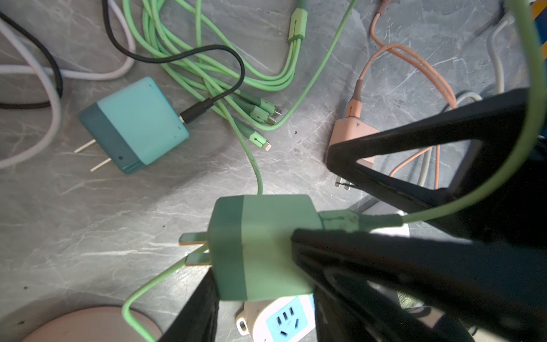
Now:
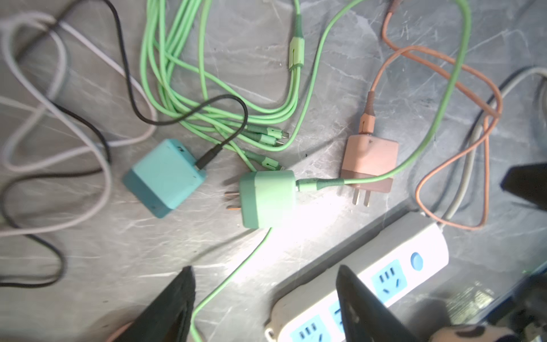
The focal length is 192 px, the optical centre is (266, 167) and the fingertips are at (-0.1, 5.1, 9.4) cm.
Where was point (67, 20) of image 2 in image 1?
out of view
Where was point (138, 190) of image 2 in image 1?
[102, 132]
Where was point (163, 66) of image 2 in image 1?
out of view
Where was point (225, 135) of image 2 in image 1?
[214, 94]
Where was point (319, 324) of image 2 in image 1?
[297, 308]
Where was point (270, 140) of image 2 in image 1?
[262, 113]
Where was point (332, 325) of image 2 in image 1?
[309, 309]
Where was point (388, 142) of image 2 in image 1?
[372, 129]
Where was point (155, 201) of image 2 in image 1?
[124, 150]
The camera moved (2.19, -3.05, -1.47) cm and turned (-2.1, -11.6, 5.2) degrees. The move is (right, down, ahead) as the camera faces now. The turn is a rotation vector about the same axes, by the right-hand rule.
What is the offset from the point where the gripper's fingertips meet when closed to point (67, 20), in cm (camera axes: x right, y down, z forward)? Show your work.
In image 1: out of view, so can't triangulate
Depth by eye ≈ 14.2 cm
Right of the camera ≈ -14.8 cm
Down from the camera ≈ -10.2 cm
From the fingertips = (right, down, depth) - fingertips = (-14.8, -10.2, 14.2) - (-0.1, 5.1, 9.4) = (-14.7, -15.3, 4.8) cm
Between the fingers? no
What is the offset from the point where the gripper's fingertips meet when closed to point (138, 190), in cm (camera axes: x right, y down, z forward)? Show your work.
In image 1: (102, 132)
Lens distortion: small, but non-square pixels can throw off triangulation
Depth by eye ≈ 13.9 cm
Right of the camera ≈ -9.3 cm
Down from the camera ≈ 1.5 cm
From the fingertips = (right, down, depth) - fingertips = (-9.3, 1.5, 13.9) - (-0.1, 5.1, 9.4) = (-9.2, -3.6, 4.5) cm
Between the fingers? no
